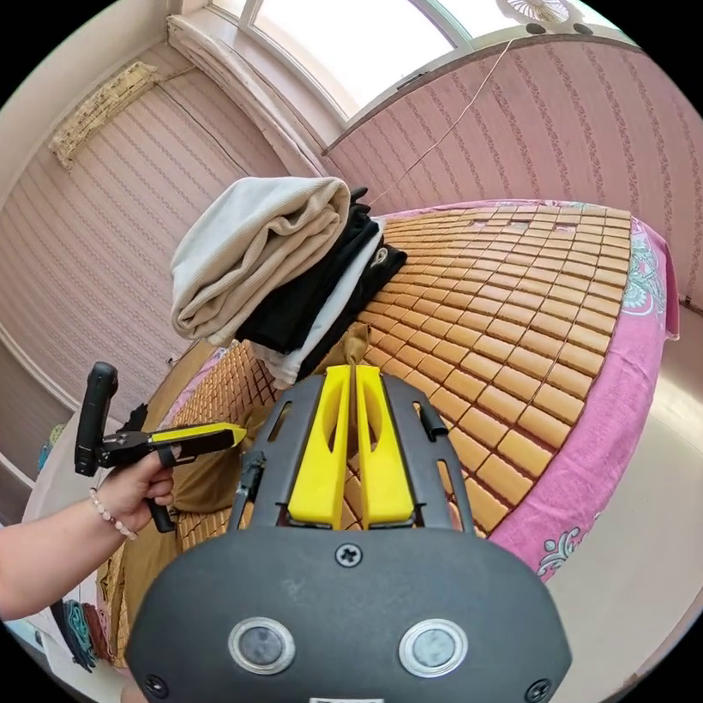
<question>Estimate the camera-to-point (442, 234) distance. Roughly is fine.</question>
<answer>About 20 in.</answer>
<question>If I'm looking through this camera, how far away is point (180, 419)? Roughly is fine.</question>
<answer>About 32 in.</answer>
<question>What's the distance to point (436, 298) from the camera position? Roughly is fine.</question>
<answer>About 15 in.</answer>
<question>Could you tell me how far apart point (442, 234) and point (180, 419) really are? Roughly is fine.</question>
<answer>About 44 in.</answer>
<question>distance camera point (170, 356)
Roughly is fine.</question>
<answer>About 66 in.</answer>
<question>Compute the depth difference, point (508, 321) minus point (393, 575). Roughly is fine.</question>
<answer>About 9 in.</answer>
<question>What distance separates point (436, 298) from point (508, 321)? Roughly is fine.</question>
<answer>About 5 in.</answer>
